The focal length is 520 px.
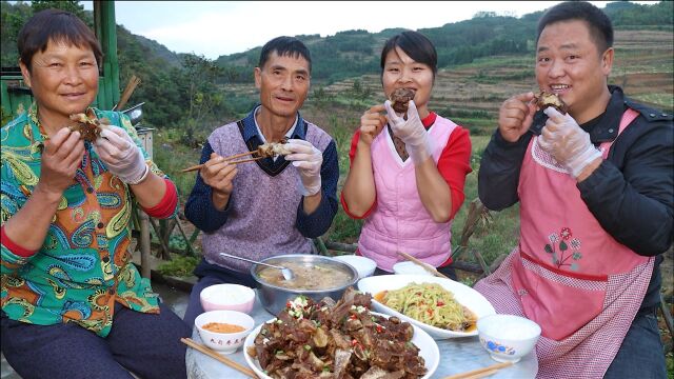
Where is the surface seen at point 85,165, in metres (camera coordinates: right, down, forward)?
(-1.24, -0.12, 2.54)

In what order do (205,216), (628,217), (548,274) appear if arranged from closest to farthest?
(628,217) < (548,274) < (205,216)

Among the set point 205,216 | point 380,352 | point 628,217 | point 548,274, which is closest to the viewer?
point 380,352

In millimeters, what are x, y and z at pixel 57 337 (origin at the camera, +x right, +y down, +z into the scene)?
(-1274, 674, 2354)

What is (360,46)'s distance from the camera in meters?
6.45

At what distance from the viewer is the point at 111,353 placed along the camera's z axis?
8.50 ft

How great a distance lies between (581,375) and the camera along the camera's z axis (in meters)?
2.38

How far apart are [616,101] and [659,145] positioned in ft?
1.05

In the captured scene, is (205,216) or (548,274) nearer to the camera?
(548,274)

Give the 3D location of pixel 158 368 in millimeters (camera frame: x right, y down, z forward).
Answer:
(-914, 919, 2645)

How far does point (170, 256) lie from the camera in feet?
18.2

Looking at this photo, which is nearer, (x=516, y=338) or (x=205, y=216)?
(x=516, y=338)

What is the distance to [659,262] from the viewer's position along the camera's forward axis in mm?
2576

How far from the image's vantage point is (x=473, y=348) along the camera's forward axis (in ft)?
6.77

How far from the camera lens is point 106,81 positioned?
6375 mm

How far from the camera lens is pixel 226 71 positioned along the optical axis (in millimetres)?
6984

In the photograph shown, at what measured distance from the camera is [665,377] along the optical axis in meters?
2.34

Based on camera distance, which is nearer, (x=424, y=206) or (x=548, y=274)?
(x=548, y=274)

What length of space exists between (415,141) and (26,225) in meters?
1.92

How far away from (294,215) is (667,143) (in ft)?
6.66

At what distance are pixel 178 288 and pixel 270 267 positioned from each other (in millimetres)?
3269

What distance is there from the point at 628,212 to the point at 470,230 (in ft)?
5.54

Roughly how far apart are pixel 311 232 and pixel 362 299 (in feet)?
4.07
